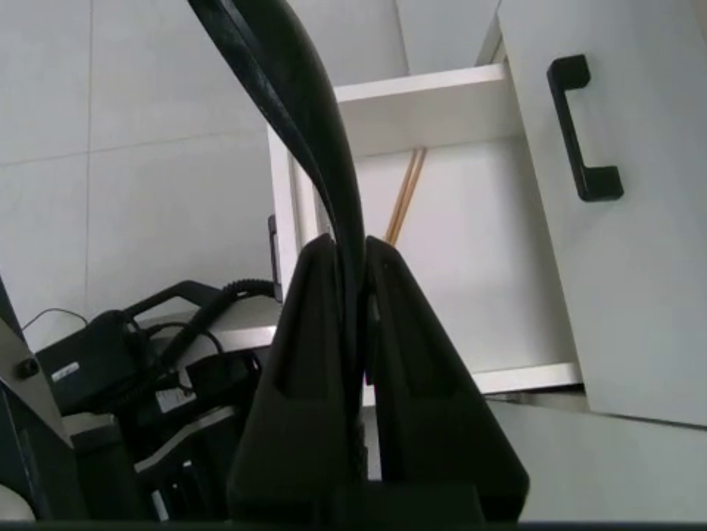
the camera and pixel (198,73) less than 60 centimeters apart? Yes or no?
No.
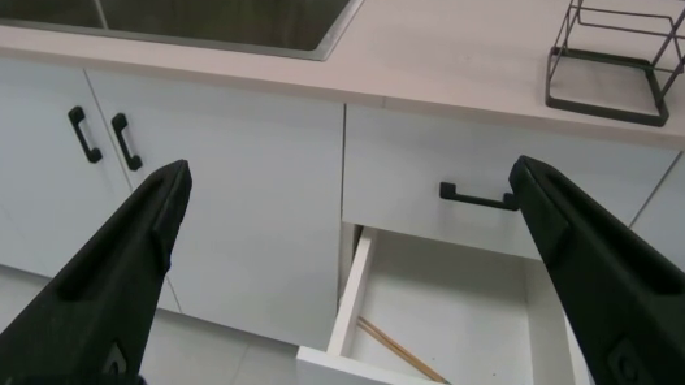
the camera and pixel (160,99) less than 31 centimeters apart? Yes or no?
No.
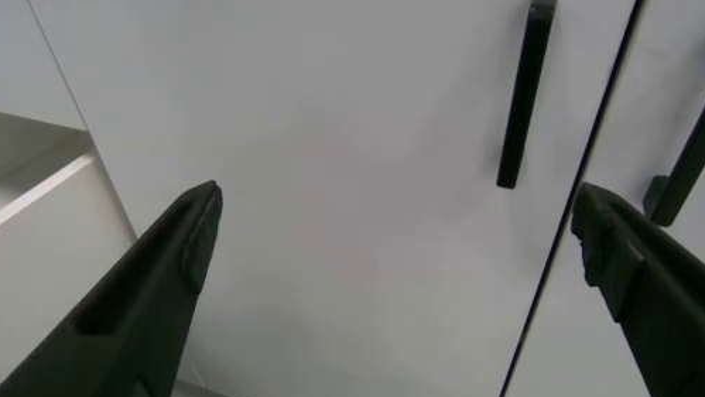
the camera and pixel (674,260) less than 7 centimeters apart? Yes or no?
No.
